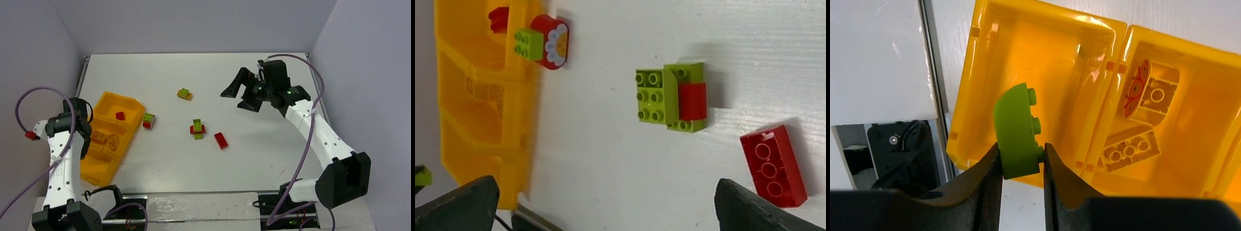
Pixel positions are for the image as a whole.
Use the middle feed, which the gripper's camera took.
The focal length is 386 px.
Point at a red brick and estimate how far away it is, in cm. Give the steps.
Pixel: (773, 166)
Opposite edges: (752, 176), (797, 162)
Size in the image = √((797 - 752)² + (176 - 162)²) = 47 px
True size ≈ 3.6 cm
Depth = focal length × true size / size in the image = 386 × 3.6 / 47 = 29.6 cm
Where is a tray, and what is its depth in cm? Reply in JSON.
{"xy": [478, 91], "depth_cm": 63.1}
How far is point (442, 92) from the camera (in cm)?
64.3
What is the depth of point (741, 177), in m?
0.351
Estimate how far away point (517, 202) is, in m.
0.662
